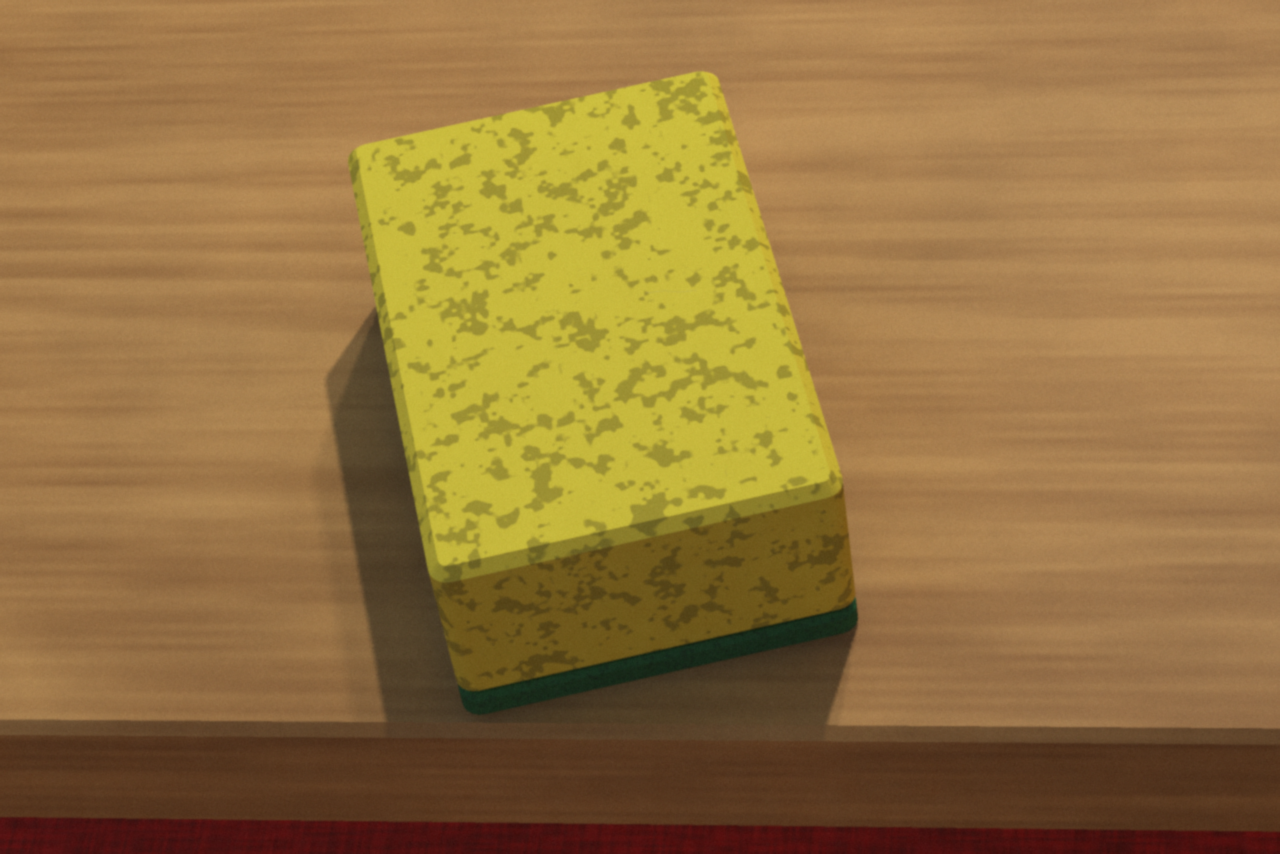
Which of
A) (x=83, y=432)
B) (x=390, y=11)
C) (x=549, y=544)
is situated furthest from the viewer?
(x=390, y=11)

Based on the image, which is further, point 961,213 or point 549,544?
point 961,213

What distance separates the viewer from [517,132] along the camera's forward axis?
659 mm

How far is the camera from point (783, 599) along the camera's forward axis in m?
0.61

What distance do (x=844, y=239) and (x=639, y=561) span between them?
0.382 feet

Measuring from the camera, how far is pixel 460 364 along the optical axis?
2.038 feet

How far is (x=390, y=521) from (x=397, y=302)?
1.75 inches

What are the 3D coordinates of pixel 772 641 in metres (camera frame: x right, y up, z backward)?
(0.023, -0.038, -0.619)

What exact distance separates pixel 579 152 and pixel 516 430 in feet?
0.23

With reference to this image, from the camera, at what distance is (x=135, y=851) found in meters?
1.52

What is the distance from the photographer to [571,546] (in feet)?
1.94

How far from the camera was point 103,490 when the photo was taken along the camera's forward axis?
666 mm

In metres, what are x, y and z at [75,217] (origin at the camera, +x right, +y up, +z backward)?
(-0.116, 0.043, -0.717)

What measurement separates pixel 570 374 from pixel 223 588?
0.267 ft

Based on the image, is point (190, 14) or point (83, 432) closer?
point (83, 432)

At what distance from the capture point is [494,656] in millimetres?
607

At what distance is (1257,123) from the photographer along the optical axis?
0.69 m

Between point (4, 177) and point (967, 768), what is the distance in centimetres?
24.9

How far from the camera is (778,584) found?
0.61 meters

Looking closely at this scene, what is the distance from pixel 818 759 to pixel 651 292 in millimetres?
89

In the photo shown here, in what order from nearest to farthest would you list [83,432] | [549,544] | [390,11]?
[549,544]
[83,432]
[390,11]

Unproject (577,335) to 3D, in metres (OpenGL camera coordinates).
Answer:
(-0.011, 0.016, -0.623)
